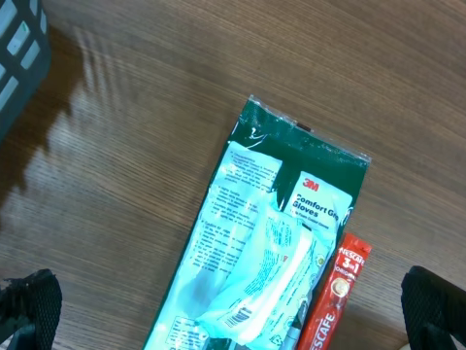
Query: If the photo is rotated 180 degrees, on which side of the red Nescafe stick at x=352, y=253 does the printed barcode at x=243, y=315 appear, left or right?
Result: right
Query: To move the printed barcode at x=243, y=315 onto the spot of the red Nescafe stick at x=352, y=253 by the shortest path, which way does it go in the image, left or right?
Result: right
